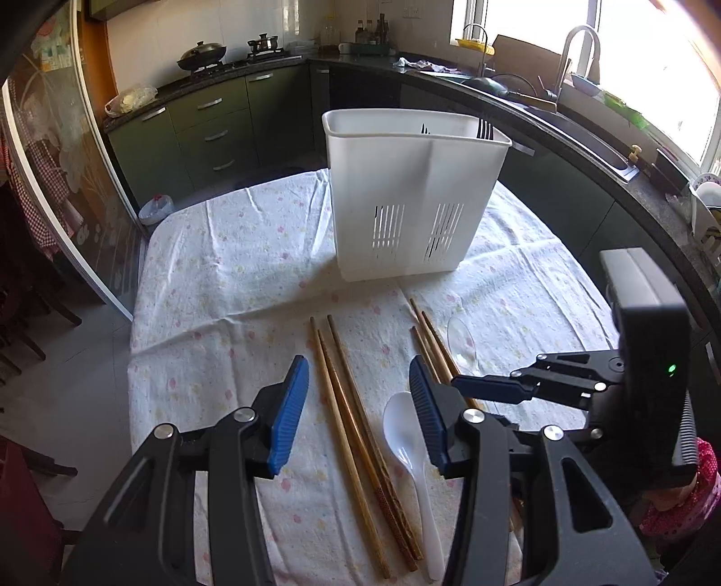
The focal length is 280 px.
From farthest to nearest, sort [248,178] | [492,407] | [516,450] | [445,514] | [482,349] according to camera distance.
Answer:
1. [248,178]
2. [482,349]
3. [492,407]
4. [445,514]
5. [516,450]

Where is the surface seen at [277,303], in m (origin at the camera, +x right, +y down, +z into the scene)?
(-0.080, 0.008, 0.267)

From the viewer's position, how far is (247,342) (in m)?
0.242

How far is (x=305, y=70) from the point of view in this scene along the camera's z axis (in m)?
1.259

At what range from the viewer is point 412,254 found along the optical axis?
0.859ft

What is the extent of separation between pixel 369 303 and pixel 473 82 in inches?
39.57

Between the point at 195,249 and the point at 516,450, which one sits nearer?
the point at 516,450

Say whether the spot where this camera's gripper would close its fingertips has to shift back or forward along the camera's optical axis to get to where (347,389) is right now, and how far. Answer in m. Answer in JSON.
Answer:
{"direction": "forward", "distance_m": 0.090}

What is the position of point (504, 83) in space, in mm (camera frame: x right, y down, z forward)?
(619, -893, 789)

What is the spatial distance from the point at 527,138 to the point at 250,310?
724 mm

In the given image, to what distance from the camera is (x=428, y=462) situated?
7.26 inches

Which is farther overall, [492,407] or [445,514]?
[492,407]

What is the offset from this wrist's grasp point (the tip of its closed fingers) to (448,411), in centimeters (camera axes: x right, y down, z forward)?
(3.0, 0.3, -4.9)

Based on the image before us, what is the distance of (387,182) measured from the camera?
7.47 inches

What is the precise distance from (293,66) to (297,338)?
1733 millimetres

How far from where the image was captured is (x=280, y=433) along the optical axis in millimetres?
76

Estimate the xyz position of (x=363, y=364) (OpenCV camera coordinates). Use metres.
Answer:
(0.004, 0.059, 0.233)

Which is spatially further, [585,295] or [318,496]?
[585,295]

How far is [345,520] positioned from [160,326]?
0.264 meters

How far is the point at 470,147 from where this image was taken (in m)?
0.168

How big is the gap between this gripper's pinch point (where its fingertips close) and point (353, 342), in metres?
0.115

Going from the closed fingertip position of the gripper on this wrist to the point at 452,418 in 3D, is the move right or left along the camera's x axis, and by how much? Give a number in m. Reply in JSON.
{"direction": "right", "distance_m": 0.030}

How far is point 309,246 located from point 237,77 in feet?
5.083

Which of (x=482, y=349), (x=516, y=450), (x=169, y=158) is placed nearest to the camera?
(x=516, y=450)

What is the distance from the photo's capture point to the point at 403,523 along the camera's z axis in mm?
153

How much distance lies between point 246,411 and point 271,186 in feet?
1.276

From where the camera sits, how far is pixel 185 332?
244mm
